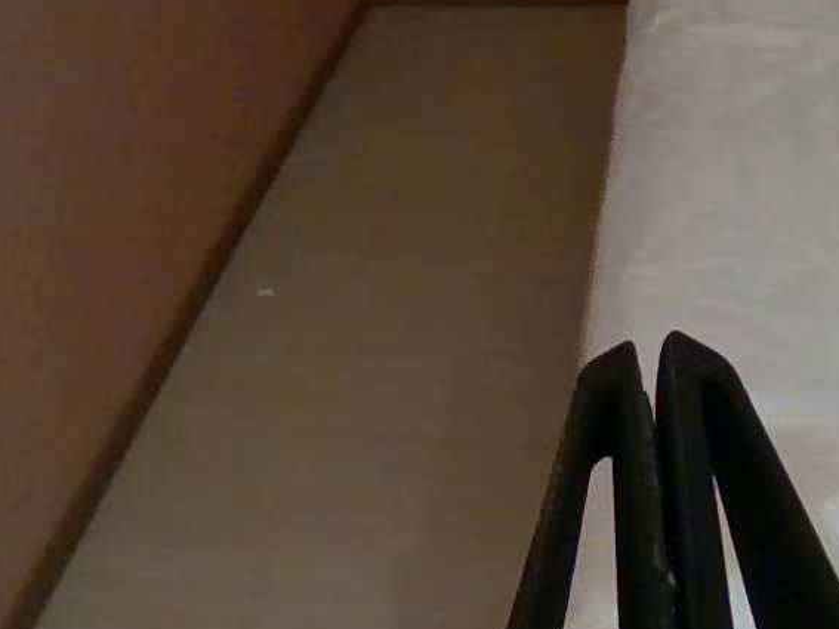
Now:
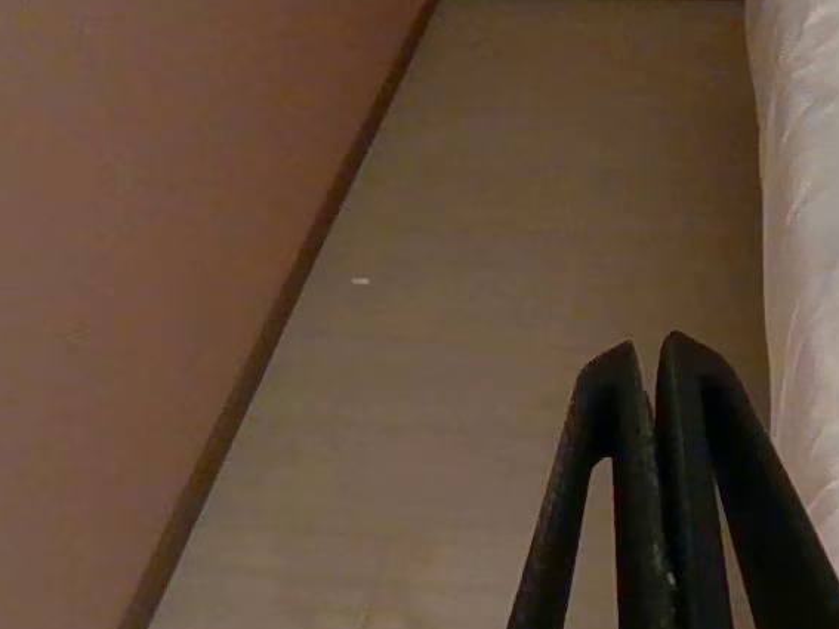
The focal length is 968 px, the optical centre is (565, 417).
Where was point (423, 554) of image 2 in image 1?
[308, 560]
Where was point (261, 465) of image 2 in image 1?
[154, 476]
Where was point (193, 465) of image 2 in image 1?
[80, 478]
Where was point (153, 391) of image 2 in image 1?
[29, 406]
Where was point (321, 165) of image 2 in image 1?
[226, 178]
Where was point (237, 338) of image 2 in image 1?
[130, 351]
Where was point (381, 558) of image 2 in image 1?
[265, 566]
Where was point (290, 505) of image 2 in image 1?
[180, 515]
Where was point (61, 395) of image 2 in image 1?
out of view
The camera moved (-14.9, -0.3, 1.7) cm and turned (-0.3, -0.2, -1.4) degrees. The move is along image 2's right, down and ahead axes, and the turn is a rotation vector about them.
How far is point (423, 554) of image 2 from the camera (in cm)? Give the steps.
Same point in image 1: (308, 560)
Lens distortion: small
Without the rotation = (308, 560) rotated by (0.3, 0.2, 1.4) degrees = (308, 548)
Disparity in x = 308 - 423 = -115 px
Pixels from centre = 308 - 565 = -257 px
Depth = (focal length * move right - pixels from centre * move ahead) / disparity = (968 * (-14.9) - (-257) * 1.7) / (-115) = (-14423.2 - (-436.9)) / (-115) = -13986.3 / (-115) = 121.6 cm
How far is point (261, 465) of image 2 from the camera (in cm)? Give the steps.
Same point in image 1: (154, 476)
Lens distortion: small
Without the rotation = (154, 476) rotated by (0.3, 0.2, 1.4) degrees = (157, 461)
Disparity in x = 157 - 261 = -104 px
Pixels from centre = 157 - 565 = -408 px
Depth = (focal length * move right - pixels from centre * move ahead) / disparity = (968 * (-14.9) - (-408) * 1.7) / (-104) = (-14423.2 - (-693.6)) / (-104) = -13729.6 / (-104) = 132.0 cm
